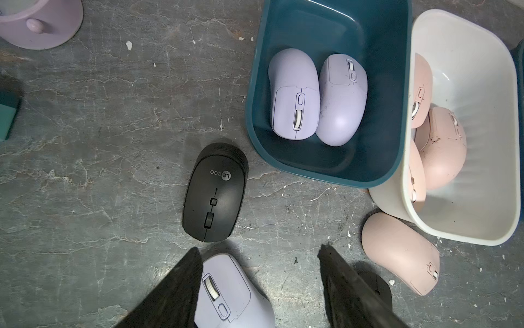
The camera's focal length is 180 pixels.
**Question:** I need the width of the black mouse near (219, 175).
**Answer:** 5.7cm

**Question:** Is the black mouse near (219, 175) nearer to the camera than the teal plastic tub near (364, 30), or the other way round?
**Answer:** The black mouse

